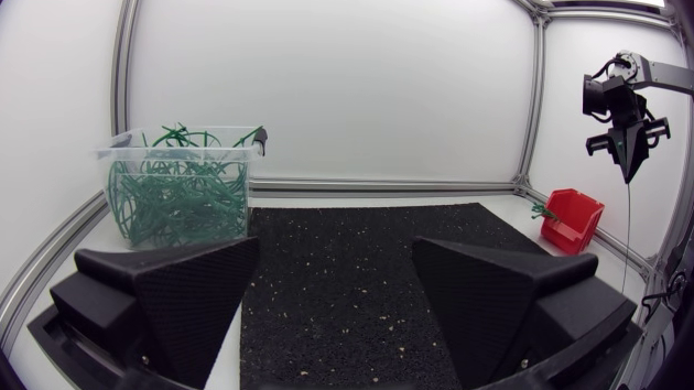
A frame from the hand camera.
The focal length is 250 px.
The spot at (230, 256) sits 8.0 cm from the camera.
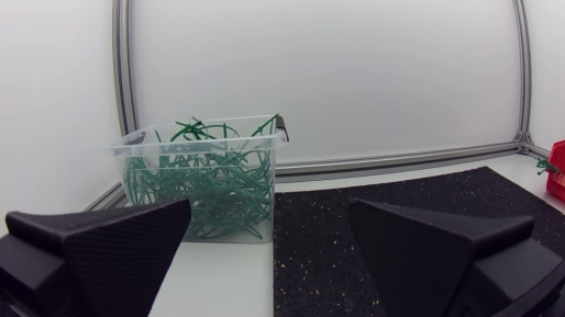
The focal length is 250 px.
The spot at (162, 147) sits 30.5 cm from the camera.
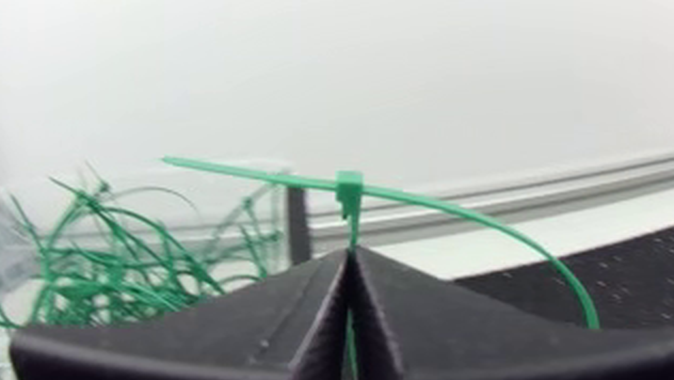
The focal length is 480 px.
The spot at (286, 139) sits 51.5 cm from the camera.
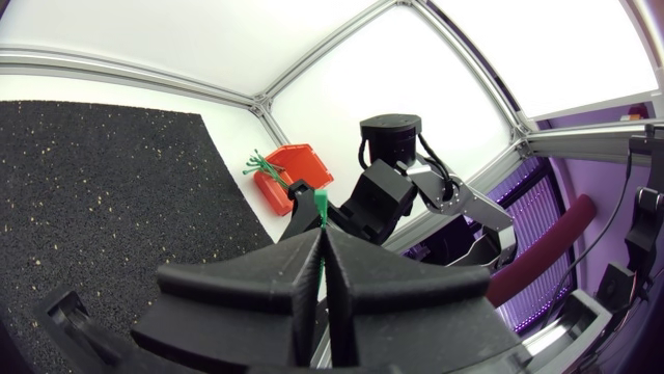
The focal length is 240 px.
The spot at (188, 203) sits 35.7 cm from the camera.
